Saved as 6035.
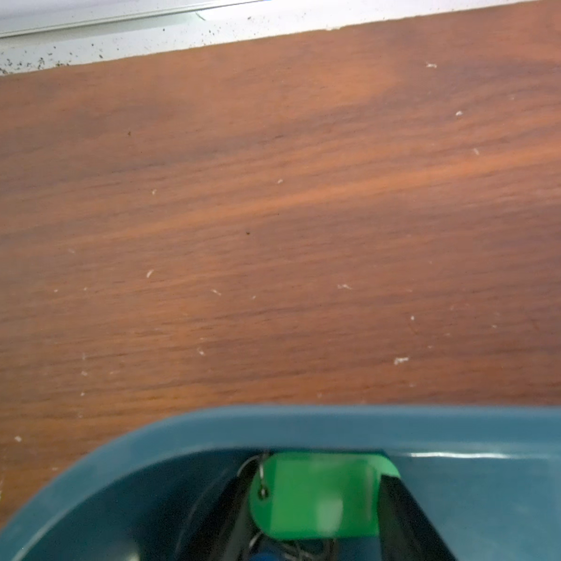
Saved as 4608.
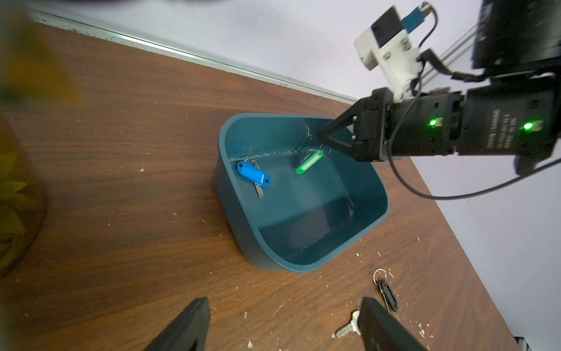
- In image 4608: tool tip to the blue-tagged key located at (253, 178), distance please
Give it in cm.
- 18.0 cm, roughly.
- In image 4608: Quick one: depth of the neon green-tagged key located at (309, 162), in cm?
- Approximately 31.6 cm.
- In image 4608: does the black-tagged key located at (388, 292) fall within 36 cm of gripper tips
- Yes
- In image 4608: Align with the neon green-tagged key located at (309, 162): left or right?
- The neon green-tagged key located at (309, 162)? right.
